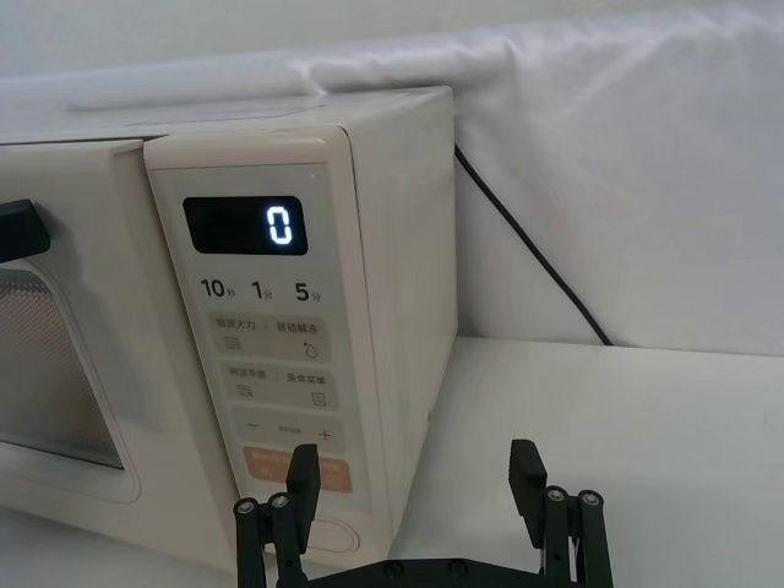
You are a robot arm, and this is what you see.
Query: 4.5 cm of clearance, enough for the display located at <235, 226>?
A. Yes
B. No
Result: A. Yes
